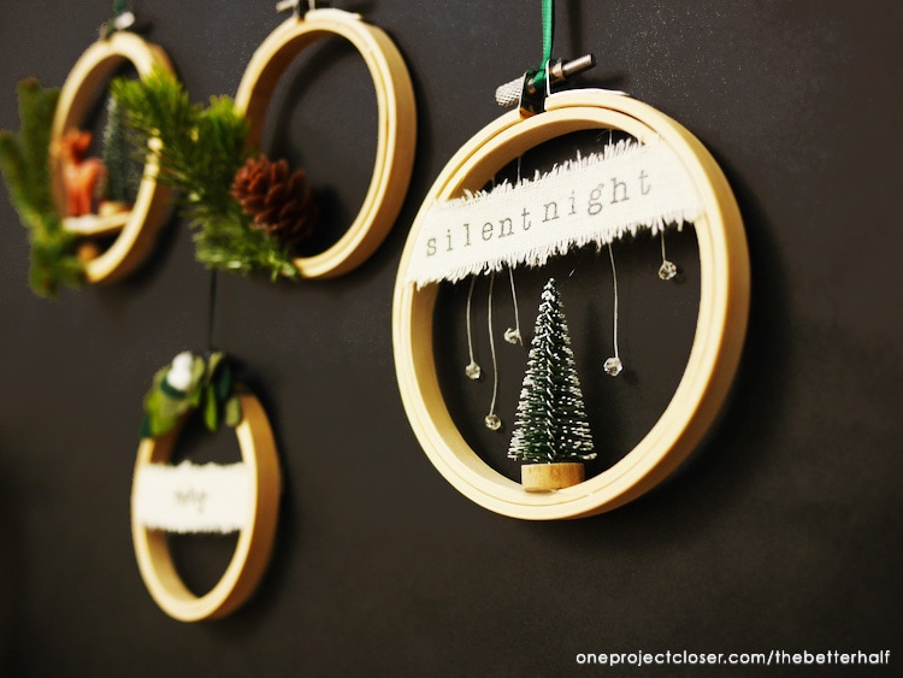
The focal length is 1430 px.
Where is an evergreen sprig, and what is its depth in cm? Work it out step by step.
Location: (202, 170)
Edges: (147, 76), (272, 278)
Span in the image = √((272 - 147)² + (278 - 76)²) = 238 px
True span ≈ 7.3 cm
Depth = focal length · true span / span in the image = 1430 · 7.3 / 238 = 43.9 cm
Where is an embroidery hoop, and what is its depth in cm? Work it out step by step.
Location: (707, 335)
Edges: (519, 516), (645, 104)
Span in the image = √((645 - 519)² + (516 - 104)²) = 431 px
True span ≈ 10.5 cm
Depth = focal length · true span / span in the image = 1430 · 10.5 / 431 = 34.8 cm
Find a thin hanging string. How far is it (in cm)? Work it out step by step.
Location: (491, 414)
Edges: (491, 272), (494, 430)
Span in the image = √((494 - 491)² + (430 - 272)²) = 158 px
True span ≈ 4.2 cm
Depth = focal length · true span / span in the image = 1430 · 4.2 / 158 = 38.0 cm
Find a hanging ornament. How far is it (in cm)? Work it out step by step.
Location: (204, 487)
Edges: (201, 357), (204, 617)
Span in the image = √((204 - 201)² + (617 - 357)²) = 260 px
True span ≈ 8.2 cm
Depth = focal length · true span / span in the image = 1430 · 8.2 / 260 = 45.1 cm
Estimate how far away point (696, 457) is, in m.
0.347
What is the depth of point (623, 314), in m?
0.363
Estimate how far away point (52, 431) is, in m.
0.536
